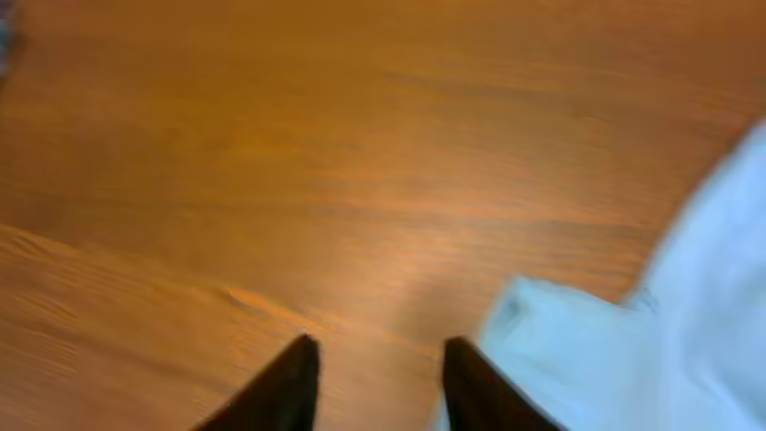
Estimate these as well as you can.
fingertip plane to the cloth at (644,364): 13 centimetres.
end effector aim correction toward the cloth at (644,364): Right 18 centimetres, down 14 centimetres.
